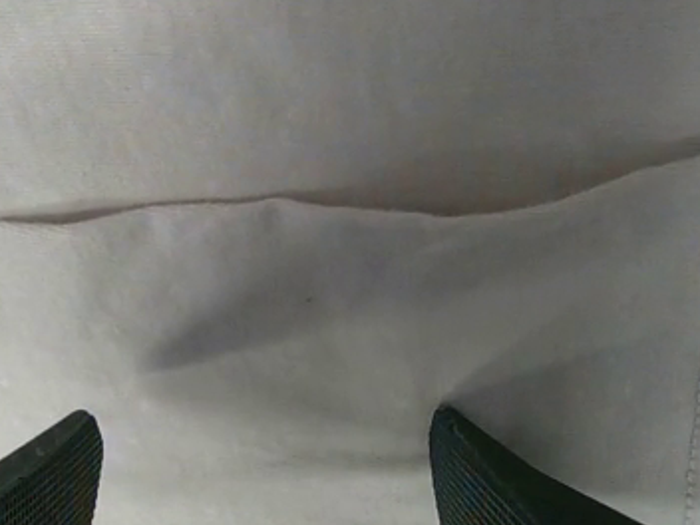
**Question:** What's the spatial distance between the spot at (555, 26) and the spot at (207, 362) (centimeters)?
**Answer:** 9cm

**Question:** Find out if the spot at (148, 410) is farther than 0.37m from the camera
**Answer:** no

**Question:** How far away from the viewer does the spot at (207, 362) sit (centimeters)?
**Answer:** 15cm

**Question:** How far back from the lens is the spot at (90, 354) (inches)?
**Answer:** 6in

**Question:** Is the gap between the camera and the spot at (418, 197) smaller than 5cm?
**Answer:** no

